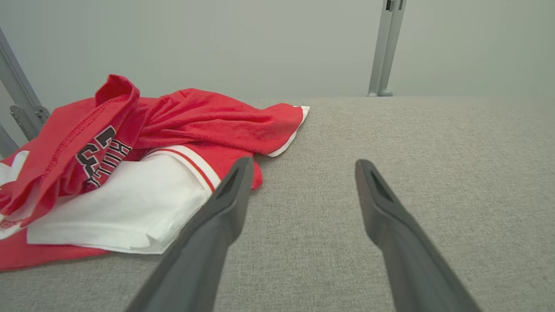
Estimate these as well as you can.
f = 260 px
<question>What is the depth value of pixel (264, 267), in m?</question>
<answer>~0.190 metres</answer>
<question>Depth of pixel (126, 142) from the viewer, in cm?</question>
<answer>~22.4 centimetres</answer>
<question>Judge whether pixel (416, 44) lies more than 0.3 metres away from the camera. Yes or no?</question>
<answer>Yes</answer>
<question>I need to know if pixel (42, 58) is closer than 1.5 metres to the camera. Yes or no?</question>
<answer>Yes</answer>
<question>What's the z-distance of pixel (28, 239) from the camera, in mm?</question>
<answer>~194 millimetres</answer>
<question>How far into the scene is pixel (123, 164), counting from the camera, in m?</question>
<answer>~0.221 metres</answer>
